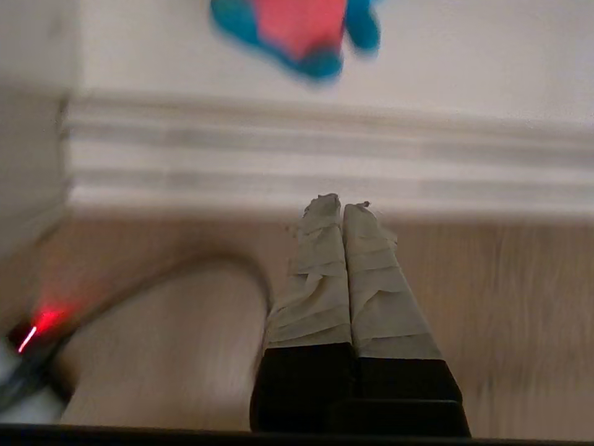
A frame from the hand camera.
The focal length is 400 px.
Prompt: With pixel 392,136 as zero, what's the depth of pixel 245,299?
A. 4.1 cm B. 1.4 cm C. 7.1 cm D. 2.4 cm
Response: C

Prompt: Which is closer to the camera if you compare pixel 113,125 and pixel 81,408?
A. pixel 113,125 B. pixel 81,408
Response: A

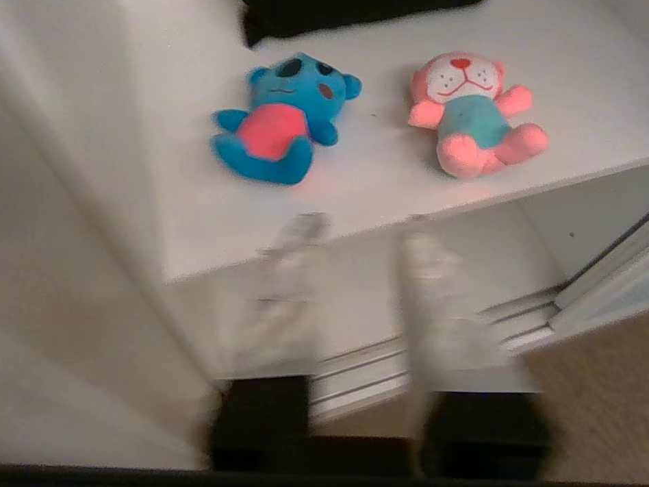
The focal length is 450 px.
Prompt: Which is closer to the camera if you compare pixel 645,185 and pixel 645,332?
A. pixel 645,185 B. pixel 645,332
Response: A

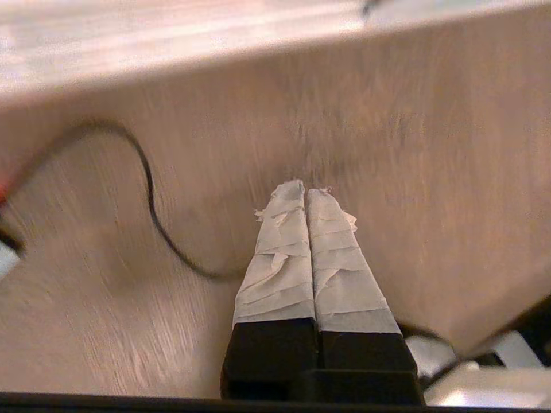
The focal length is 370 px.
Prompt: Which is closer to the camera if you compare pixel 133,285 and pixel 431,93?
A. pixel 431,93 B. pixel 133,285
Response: B

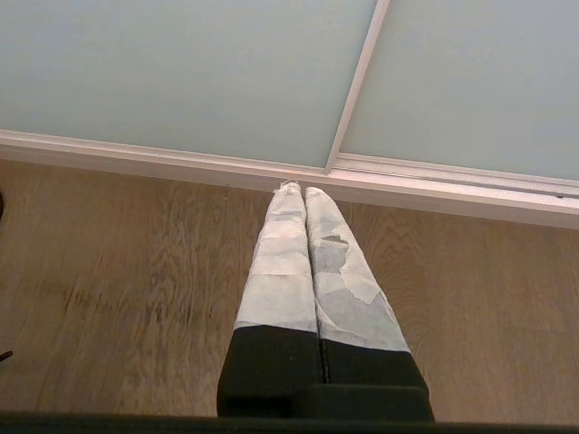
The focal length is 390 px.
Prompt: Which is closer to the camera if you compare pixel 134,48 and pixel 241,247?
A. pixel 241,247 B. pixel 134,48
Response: B

